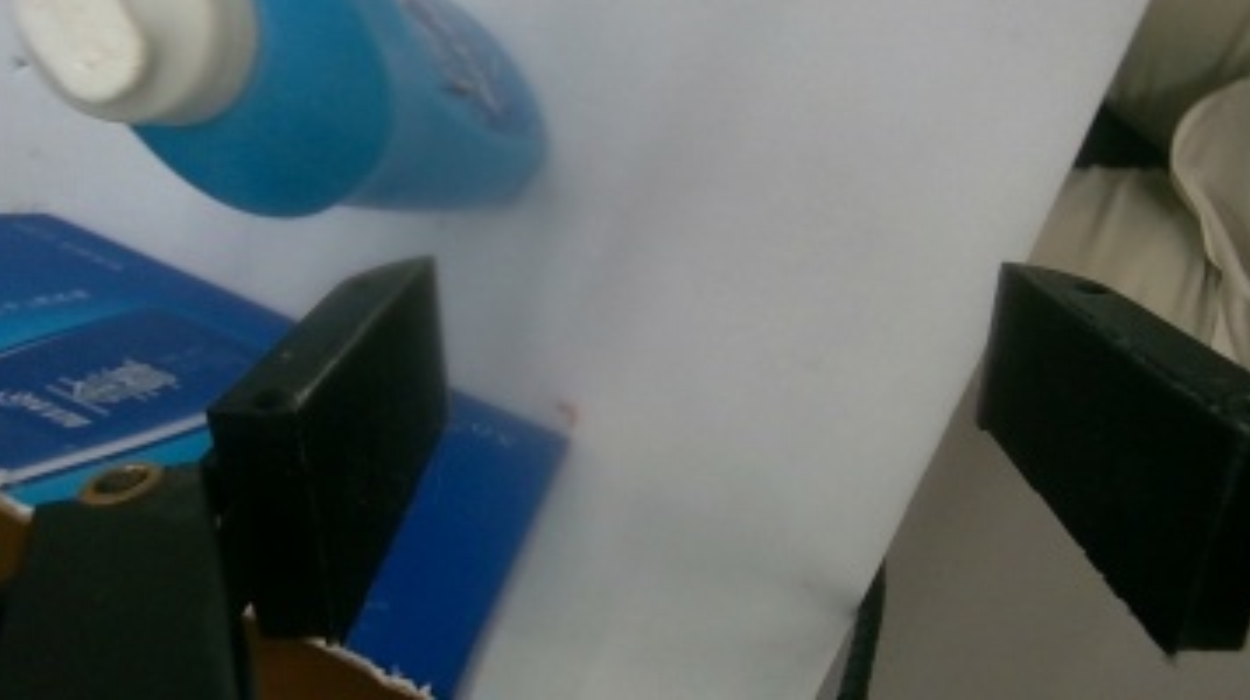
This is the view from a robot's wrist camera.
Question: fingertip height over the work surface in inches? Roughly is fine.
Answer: Approx. 8 inches.

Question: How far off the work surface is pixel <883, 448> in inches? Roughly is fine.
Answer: Approx. 0 inches.

